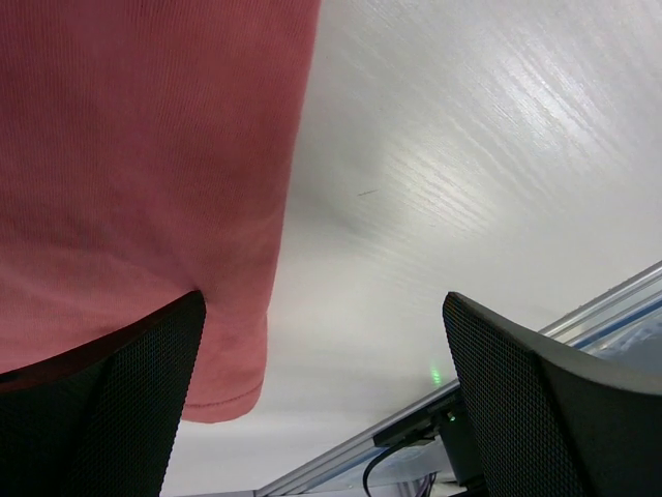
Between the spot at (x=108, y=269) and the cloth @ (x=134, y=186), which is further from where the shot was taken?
the spot at (x=108, y=269)
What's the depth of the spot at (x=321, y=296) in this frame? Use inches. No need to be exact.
8in
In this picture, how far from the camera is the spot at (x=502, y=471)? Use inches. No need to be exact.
4in
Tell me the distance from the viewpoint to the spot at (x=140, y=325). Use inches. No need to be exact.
4in
